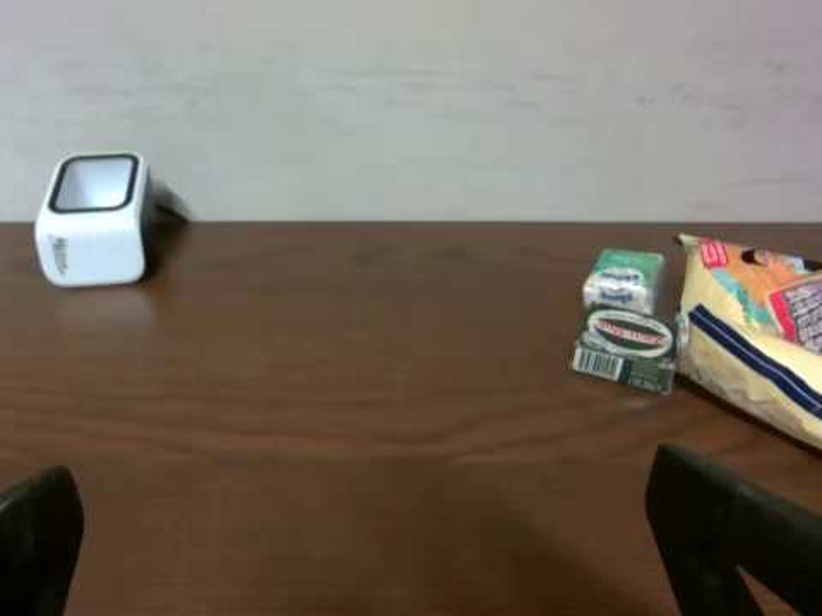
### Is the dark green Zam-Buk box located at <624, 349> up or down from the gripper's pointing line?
Down

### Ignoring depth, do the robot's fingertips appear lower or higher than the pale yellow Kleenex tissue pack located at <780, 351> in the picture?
Lower

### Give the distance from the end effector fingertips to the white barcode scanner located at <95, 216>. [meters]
About 0.442 m

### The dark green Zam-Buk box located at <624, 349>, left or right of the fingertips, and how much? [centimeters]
18.3 cm right

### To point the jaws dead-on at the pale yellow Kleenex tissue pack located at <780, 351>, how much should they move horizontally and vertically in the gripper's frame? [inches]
9.5 in right; 3.2 in down

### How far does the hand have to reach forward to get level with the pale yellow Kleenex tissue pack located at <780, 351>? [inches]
About 8.0 in

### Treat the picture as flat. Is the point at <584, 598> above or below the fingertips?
Below

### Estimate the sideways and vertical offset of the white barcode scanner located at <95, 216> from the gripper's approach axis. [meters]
0.218 m left; 0.053 m down

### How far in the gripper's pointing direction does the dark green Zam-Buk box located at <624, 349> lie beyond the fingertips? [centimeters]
About 25.8 cm

